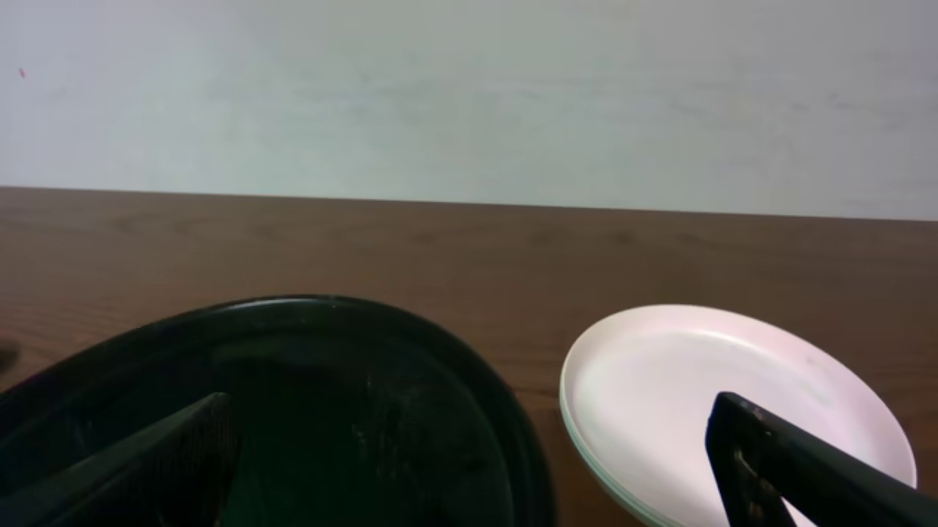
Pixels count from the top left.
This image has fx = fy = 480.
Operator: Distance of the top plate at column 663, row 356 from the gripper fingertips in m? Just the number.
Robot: 0.291
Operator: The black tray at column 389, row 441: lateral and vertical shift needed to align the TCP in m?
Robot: left 0.048, down 0.155
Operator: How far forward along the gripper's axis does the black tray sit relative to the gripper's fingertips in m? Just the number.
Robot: 0.152
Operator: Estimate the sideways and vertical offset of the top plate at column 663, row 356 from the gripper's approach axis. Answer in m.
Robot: right 0.143, down 0.135
